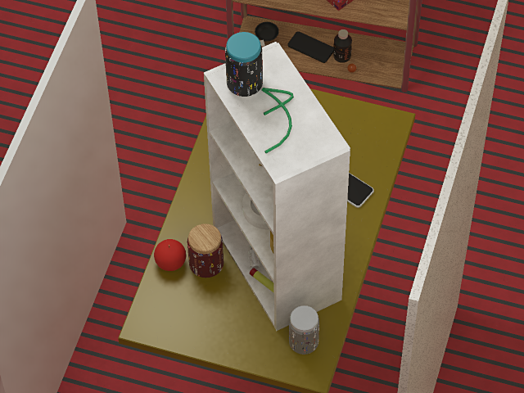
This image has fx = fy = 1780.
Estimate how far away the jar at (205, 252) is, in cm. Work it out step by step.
Physical span ≈ 13.6 cm
Opposite edges: (205, 223), (205, 277)
Span in the image = 277 - 223 = 54 px
Distance from the camera = focal length * physical span / span in the image = 1780 * 13.6 / 54 = 448.3 cm
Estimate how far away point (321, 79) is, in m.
5.75
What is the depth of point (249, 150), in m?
3.96
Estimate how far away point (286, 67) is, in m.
3.83
